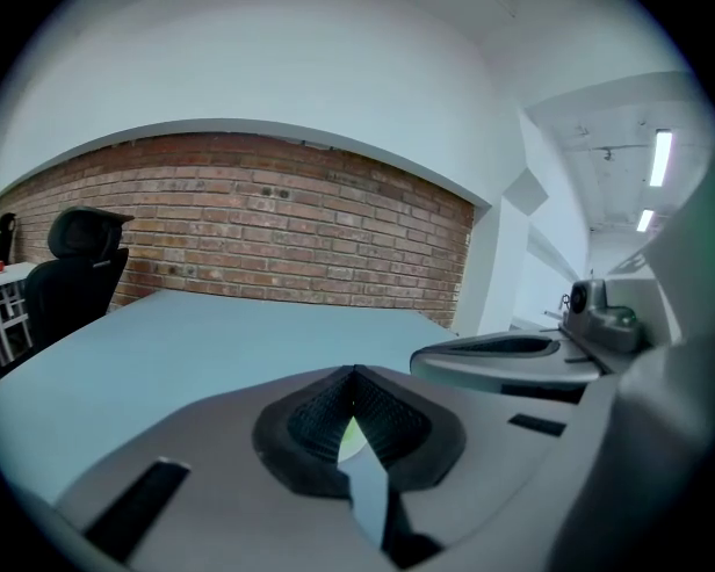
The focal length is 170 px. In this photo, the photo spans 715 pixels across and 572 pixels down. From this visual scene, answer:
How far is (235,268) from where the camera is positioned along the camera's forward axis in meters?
0.600

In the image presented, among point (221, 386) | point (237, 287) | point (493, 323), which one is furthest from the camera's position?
point (493, 323)

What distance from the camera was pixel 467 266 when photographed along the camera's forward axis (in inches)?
37.93

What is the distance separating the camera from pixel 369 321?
64.4 cm

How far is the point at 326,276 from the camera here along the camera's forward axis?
725 millimetres

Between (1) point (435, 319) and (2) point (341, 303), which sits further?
(1) point (435, 319)

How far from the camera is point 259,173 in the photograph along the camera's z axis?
21.74 inches

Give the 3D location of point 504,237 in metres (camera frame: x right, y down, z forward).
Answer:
(0.818, -0.267, 0.793)

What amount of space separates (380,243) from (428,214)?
318 millimetres

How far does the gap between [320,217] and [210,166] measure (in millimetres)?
509

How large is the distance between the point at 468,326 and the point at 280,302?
1.015m

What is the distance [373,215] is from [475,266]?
0.673m

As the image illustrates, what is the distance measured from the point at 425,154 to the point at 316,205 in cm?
51.3

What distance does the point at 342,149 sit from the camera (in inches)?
23.01

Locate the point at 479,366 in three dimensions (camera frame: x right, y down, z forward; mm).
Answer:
(55, 36, 66)

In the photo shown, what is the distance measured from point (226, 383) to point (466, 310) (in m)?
1.129

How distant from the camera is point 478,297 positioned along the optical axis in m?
0.881

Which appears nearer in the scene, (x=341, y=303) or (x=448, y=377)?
(x=448, y=377)

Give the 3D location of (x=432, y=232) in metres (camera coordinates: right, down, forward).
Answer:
(0.389, -0.276, 0.848)

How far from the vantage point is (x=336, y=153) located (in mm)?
624

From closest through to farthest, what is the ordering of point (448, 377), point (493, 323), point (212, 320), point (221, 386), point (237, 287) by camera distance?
point (448, 377), point (221, 386), point (212, 320), point (237, 287), point (493, 323)

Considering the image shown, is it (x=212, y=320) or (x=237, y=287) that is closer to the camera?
(x=212, y=320)

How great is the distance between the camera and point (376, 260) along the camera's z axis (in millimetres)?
782
